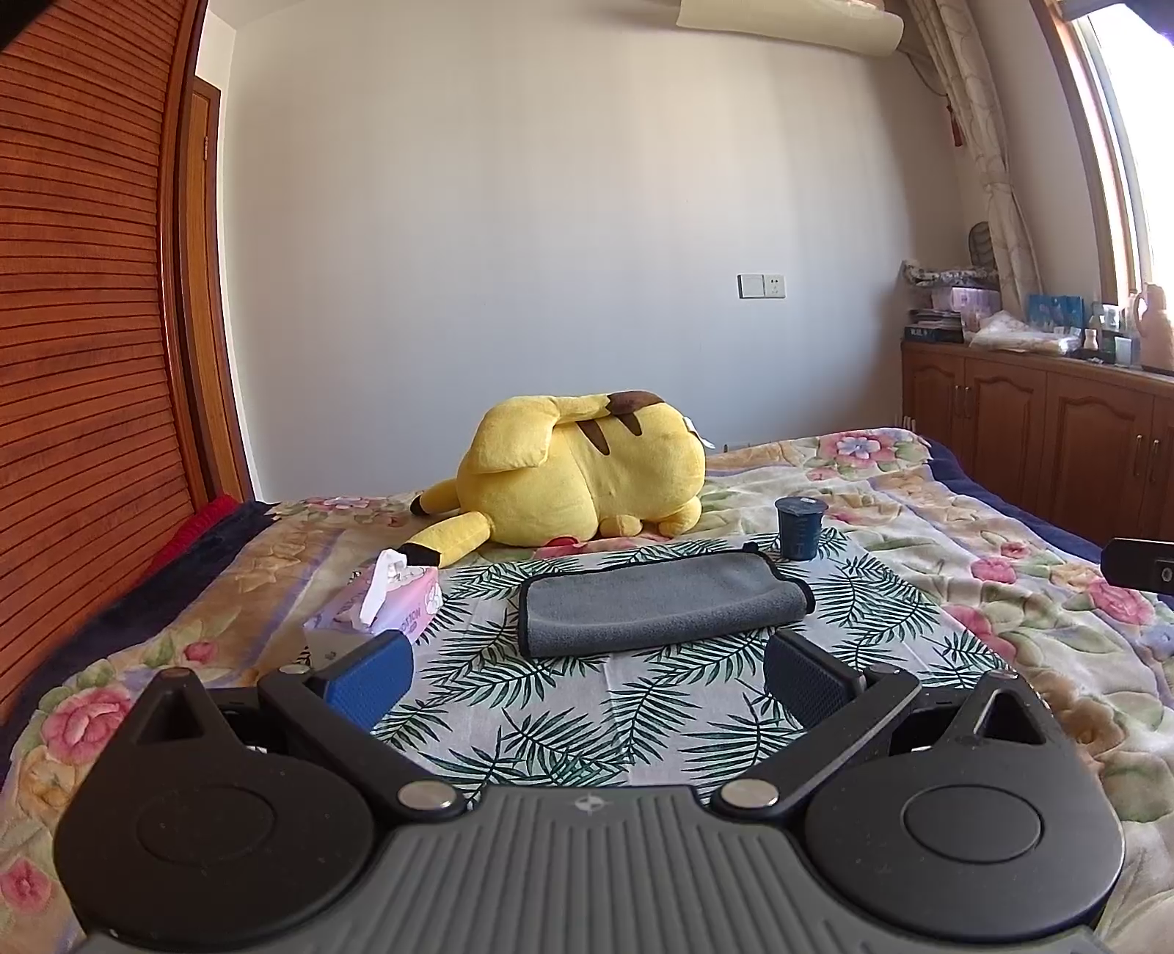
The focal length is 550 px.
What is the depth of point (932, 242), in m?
1.640
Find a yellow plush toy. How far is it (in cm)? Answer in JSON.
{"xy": [588, 470], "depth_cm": 80.7}
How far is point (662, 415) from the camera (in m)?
0.825
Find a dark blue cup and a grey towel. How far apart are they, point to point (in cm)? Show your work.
Dark blue cup: at (800, 527), depth: about 62.8 cm
Grey towel: at (661, 602), depth: about 56.1 cm
Difference in the image plane: about 19.5 cm
Depth difference = 62.8 - 56.1 = 6.7 cm
Straight-line distance = sqrt(difference in the image plane^2 + depth difference^2) = sqrt(19.5^2 + 6.7^2) = 20.6 cm
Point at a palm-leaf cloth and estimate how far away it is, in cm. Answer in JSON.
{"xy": [588, 705], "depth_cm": 41.9}
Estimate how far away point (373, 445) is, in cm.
179.0
